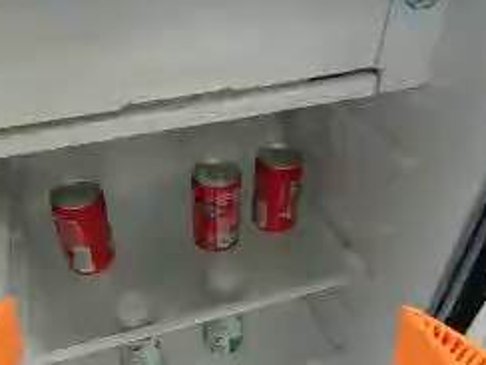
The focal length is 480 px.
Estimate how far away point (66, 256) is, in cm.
54.1
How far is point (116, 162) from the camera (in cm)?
66.6
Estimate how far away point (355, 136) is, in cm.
52.2
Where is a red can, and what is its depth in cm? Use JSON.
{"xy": [78, 204], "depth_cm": 49.7}
